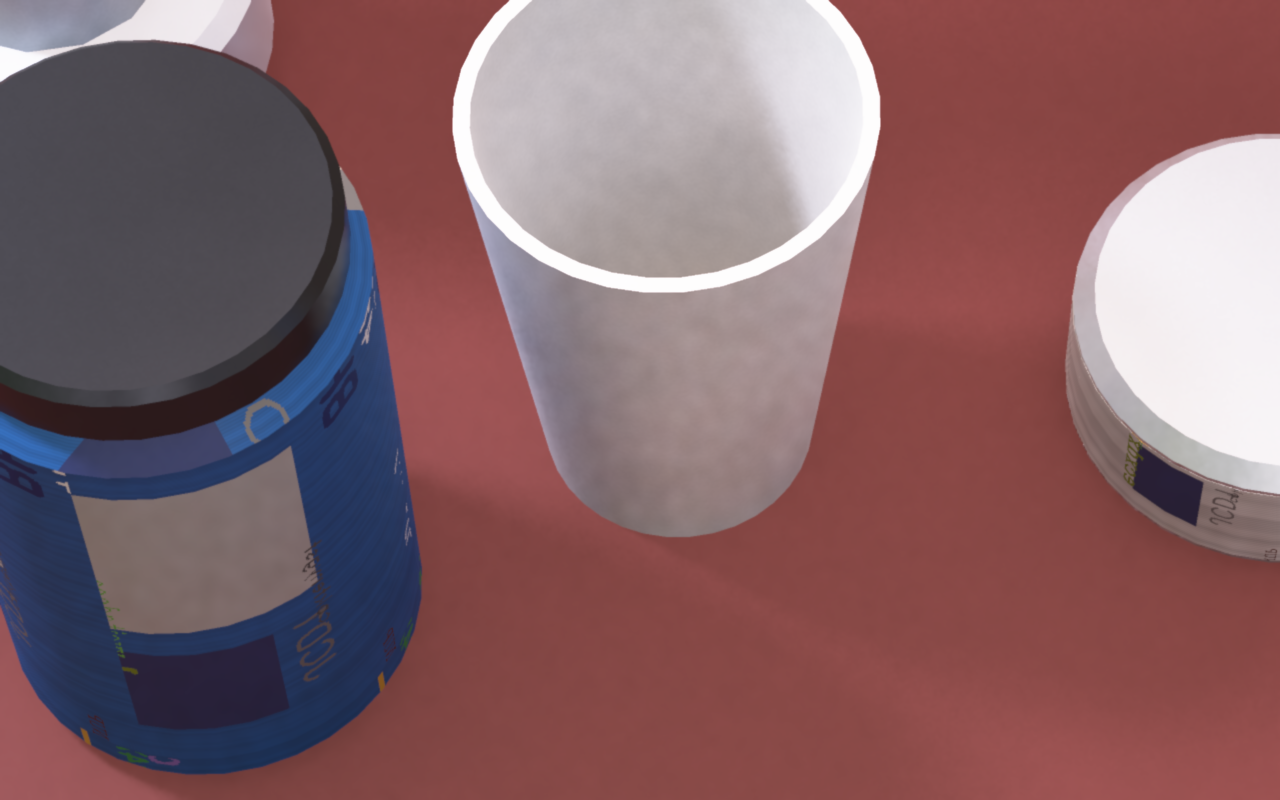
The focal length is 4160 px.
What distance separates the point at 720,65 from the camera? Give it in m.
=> ~0.798 metres
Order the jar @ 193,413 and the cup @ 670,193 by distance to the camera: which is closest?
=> the jar
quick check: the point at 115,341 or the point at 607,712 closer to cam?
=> the point at 115,341
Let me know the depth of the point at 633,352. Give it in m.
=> ~0.761 metres
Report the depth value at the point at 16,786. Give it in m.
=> ~0.812 metres
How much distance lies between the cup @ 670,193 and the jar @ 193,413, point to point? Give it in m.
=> ~0.159 metres
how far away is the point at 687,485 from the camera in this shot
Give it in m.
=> ~0.814 metres
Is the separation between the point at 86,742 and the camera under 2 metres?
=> yes
